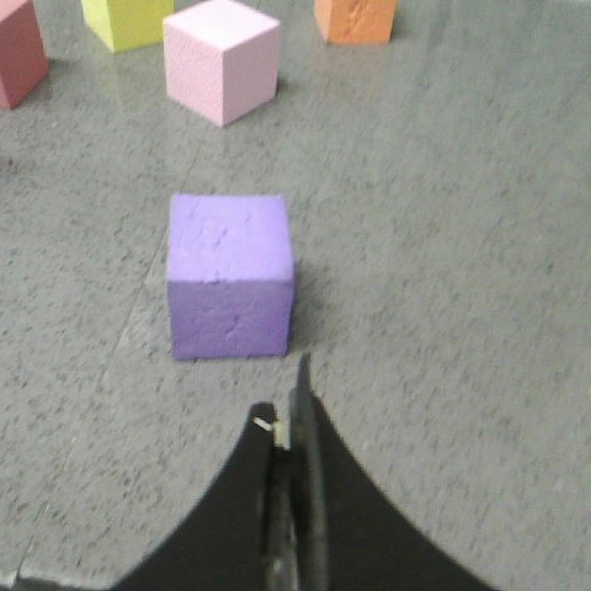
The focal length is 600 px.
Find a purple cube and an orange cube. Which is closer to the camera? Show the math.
Purple cube: at (229, 243), depth ≈ 28.7 cm
Orange cube: at (347, 21), depth ≈ 54.3 cm
Compare the depths: 28.7 < 54.3
Closer: purple cube
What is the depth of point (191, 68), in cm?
44.3
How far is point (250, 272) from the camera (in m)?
0.28
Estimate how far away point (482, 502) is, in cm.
26.8
